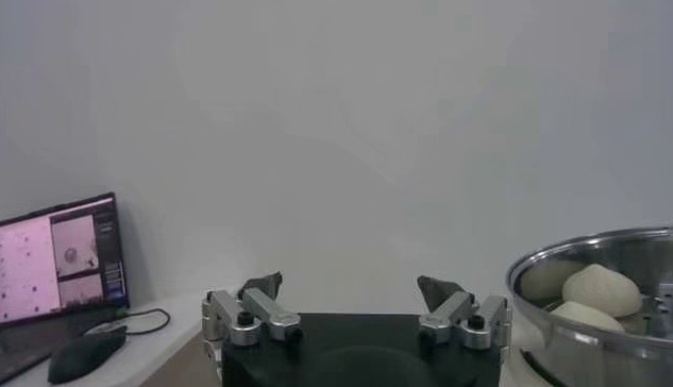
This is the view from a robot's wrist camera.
Who's closer to the camera, the monitor at column 60, row 253 or the point at column 649, row 76? Return JSON. Answer: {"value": "point at column 649, row 76"}
How far off is the point at column 233, row 44 from whoever took this picture, in m? Return JSON. Answer: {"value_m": 0.714}
Given the point at column 69, row 79 and the point at column 420, row 146, return the one closer to the camera. Return JSON. Answer: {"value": "point at column 420, row 146"}
Depth to the point at column 326, row 207, please. Measure in m. Return JSON. Answer: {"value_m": 0.701}
Depth estimate for the point at column 190, row 63, please. Measure in m. Return JSON. Answer: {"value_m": 0.733}
Find the depth of the point at column 427, row 122. Measure in m. Return JSON. Answer: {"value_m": 0.655}
